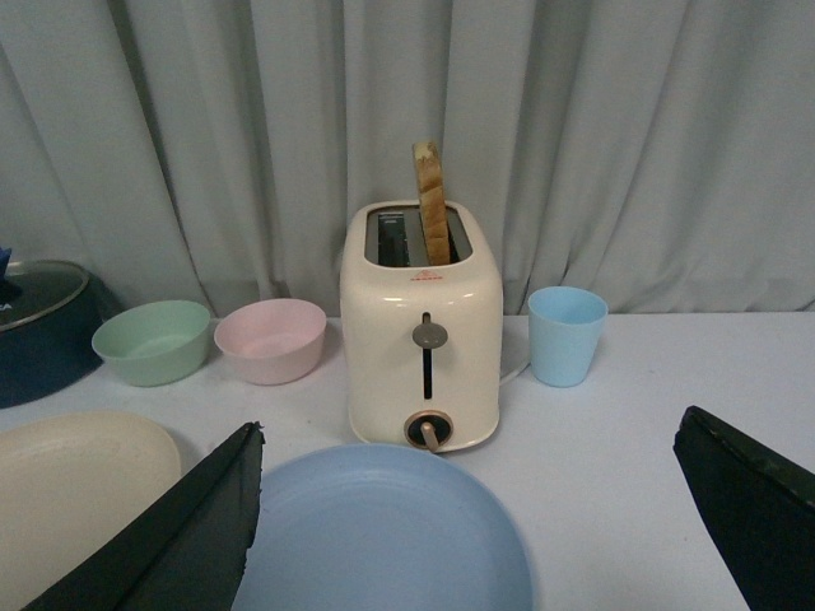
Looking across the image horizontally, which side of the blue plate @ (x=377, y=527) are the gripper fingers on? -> right
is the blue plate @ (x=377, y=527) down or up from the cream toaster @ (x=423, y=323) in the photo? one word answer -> down
